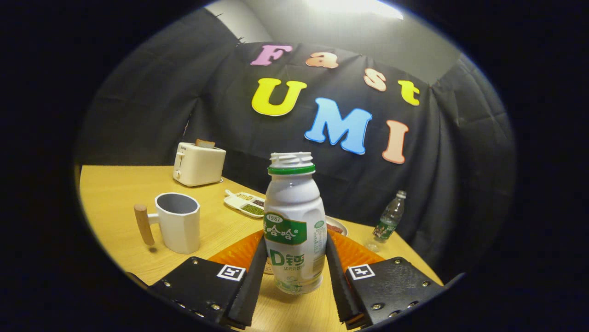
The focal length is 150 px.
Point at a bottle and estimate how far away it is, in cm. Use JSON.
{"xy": [295, 228], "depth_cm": 10.1}
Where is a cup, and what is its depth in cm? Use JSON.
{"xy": [176, 217], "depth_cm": 15.7}
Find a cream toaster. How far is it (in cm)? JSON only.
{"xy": [199, 162], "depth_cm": 53.2}
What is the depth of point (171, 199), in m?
0.21
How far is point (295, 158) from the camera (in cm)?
10.6
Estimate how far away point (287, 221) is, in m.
0.10
